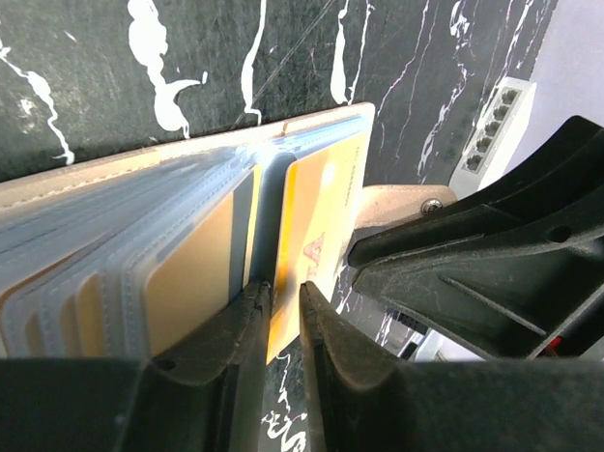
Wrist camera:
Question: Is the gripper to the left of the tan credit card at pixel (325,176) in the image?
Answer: Yes

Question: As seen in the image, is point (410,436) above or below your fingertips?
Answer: Below

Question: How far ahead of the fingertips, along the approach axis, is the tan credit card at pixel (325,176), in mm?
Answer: 28mm

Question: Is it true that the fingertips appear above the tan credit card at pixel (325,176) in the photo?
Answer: No

